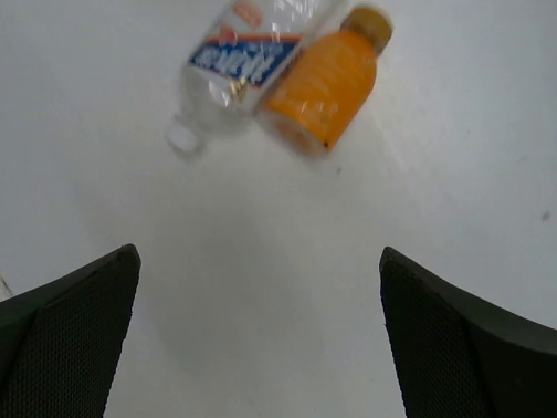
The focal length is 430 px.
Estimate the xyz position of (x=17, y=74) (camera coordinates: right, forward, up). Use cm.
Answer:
(-24.8, 40.5, 12.8)

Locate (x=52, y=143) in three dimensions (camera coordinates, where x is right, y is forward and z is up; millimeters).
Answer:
(-217, 411, 63)

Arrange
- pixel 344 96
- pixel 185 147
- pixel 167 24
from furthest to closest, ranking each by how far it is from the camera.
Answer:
1. pixel 167 24
2. pixel 185 147
3. pixel 344 96

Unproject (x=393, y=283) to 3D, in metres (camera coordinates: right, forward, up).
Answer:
(0.035, 0.130, -0.022)

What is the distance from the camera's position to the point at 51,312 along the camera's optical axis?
9.2 cm

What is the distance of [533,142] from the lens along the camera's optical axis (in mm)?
381

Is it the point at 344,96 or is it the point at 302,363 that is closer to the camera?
the point at 344,96

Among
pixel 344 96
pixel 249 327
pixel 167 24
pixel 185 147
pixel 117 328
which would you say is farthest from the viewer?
pixel 249 327

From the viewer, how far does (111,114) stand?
1.324ft

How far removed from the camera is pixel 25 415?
3.26 inches

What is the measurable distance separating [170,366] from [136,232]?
0.14 meters

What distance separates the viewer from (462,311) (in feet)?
0.29

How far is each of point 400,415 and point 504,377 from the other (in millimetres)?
407

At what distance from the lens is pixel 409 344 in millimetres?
114

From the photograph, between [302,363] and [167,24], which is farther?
[302,363]

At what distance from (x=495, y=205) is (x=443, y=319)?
1.121 feet

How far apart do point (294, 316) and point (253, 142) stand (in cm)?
17.0

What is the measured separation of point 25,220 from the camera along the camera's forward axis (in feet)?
1.39

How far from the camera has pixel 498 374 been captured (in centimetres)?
6.8

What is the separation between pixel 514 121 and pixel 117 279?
372 mm

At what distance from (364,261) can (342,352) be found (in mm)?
92

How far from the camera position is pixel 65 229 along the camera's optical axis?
1.381ft

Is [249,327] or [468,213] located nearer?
[468,213]
